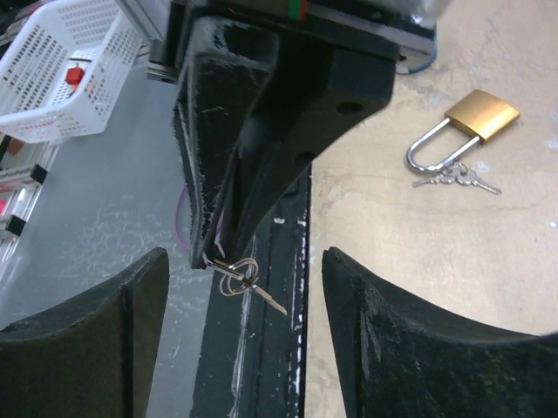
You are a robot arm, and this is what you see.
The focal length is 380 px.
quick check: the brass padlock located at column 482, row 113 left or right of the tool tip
The brass padlock located at column 482, row 113? right.
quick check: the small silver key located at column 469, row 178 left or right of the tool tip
The small silver key located at column 469, row 178? right.
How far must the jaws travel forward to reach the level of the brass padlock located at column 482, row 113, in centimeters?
Something like 25.3 cm.
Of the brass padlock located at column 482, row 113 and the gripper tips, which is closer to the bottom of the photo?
The gripper tips are closer to the bottom edge than the brass padlock located at column 482, row 113.
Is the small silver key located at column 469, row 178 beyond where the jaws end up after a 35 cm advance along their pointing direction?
no
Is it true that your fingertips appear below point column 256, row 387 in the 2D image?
No.
